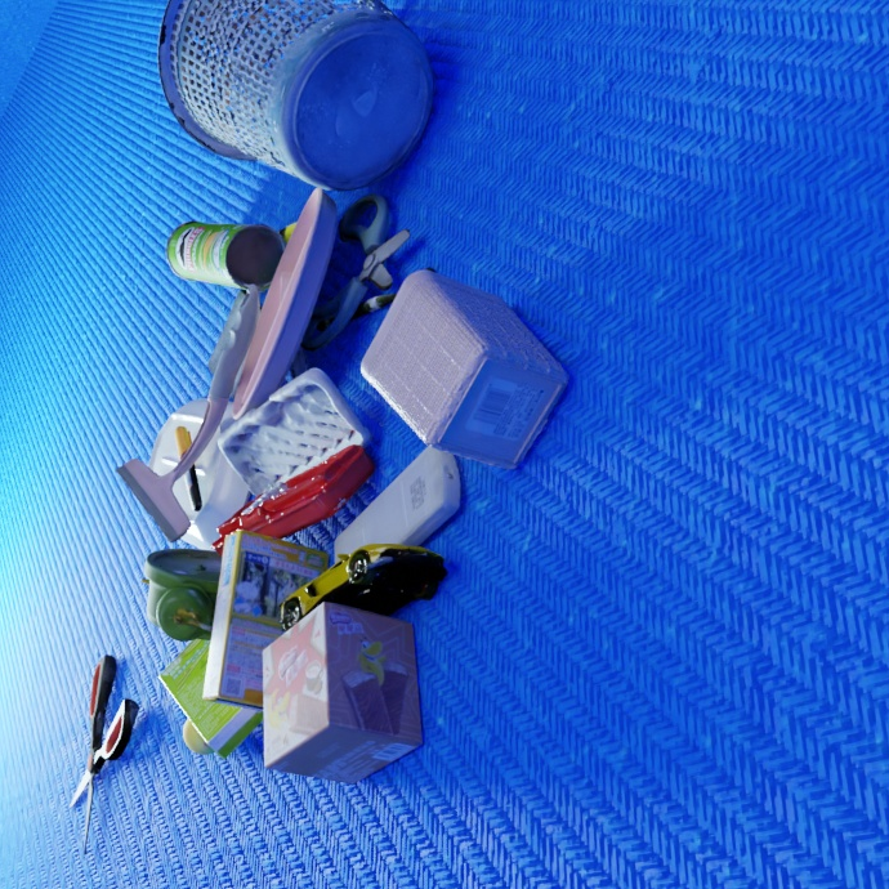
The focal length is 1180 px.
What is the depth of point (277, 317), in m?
1.096
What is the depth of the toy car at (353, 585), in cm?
86.4
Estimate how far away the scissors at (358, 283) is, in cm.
106.1
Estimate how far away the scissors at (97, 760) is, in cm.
134.6
